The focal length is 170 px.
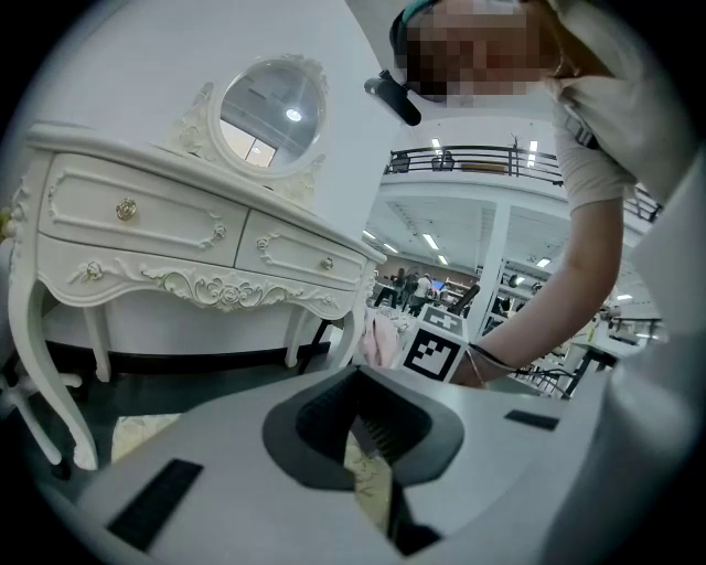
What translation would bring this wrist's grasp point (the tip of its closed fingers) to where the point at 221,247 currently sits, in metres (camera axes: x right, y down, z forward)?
(-0.247, -0.117, 0.145)

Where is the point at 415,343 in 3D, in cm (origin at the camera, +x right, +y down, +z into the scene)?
(7.2, 7.0, 17.7)

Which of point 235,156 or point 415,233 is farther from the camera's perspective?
point 415,233

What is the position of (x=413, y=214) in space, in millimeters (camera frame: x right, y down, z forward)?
(1501, -1681, 3809)

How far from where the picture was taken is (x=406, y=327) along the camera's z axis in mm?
806

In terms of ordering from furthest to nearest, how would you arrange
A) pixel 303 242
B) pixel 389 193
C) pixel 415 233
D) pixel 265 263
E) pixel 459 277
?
pixel 459 277 > pixel 415 233 > pixel 389 193 > pixel 303 242 > pixel 265 263

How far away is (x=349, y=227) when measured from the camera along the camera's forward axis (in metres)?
1.003

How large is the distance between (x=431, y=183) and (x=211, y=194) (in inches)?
124.90

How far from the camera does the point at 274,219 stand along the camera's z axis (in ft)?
1.010

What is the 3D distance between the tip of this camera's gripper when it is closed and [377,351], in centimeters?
58.4

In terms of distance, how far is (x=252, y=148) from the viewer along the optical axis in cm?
51.0

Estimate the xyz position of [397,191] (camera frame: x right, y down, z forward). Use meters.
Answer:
(0.873, -1.758, 2.914)

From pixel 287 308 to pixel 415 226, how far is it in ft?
14.761

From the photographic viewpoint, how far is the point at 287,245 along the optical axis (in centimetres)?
34.4

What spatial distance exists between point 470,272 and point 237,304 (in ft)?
22.372

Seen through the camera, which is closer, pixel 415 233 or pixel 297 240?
pixel 297 240

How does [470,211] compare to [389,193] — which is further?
[389,193]

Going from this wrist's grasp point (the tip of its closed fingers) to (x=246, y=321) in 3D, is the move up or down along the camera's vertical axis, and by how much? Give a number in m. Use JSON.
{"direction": "down", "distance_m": 0.138}

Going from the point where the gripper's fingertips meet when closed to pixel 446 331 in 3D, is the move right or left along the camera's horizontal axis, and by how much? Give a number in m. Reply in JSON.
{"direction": "right", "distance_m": 0.094}

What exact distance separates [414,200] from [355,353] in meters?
3.175

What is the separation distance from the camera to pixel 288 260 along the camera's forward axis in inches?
14.11

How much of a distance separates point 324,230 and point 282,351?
0.829 meters

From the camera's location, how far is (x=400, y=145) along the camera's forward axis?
3555 millimetres

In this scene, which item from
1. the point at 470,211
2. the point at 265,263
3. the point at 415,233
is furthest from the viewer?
the point at 415,233

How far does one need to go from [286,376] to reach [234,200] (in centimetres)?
89.8

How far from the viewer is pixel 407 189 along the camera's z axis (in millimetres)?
2778

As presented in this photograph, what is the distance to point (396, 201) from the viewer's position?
10.721ft
